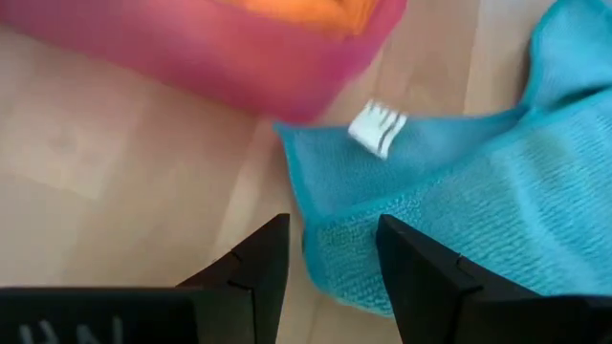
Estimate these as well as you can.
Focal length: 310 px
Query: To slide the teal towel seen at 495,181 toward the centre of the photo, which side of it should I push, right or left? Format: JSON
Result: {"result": "right"}
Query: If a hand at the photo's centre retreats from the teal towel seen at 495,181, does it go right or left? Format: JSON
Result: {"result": "left"}
